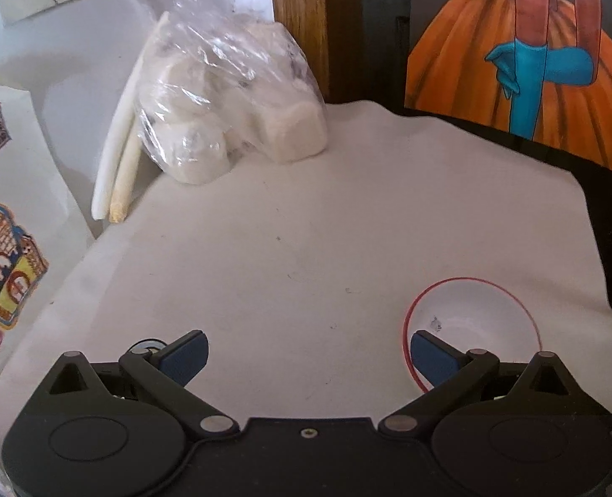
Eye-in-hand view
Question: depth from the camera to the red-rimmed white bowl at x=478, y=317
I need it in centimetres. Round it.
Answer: 18 cm.

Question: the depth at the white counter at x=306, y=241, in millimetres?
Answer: 255 mm.

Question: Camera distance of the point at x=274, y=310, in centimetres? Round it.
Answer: 21 cm.

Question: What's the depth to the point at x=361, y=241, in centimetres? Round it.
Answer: 25 cm.

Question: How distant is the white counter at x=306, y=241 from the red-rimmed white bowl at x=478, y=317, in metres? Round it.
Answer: 0.14 m.

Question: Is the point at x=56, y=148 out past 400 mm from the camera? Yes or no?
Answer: No.

